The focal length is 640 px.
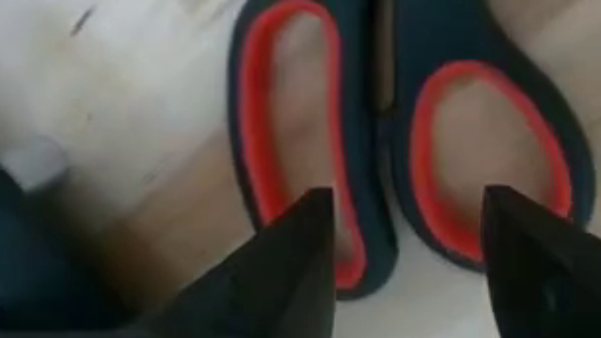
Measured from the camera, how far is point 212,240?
16.6 cm

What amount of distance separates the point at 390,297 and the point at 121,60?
8.5 centimetres

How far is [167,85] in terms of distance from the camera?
0.153 meters

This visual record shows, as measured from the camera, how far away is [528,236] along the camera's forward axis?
8.4 centimetres

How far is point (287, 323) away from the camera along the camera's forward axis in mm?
66

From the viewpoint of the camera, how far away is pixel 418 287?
15.3 centimetres

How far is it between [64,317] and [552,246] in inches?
4.74

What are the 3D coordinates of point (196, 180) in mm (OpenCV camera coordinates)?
(-25, 3, 161)

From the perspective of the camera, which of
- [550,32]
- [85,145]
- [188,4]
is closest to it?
[550,32]

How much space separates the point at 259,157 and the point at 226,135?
0.013 meters

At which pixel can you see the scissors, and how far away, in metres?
(398,68), 0.125 metres

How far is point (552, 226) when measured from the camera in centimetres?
8.7

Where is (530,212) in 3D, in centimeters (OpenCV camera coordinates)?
(3.4, 0.6, 9.3)

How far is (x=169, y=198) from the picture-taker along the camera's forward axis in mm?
165

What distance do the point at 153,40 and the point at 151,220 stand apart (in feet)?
0.155

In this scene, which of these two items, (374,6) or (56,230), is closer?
(374,6)

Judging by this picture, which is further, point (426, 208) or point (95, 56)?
point (95, 56)

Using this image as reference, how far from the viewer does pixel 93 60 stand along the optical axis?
6.16 inches
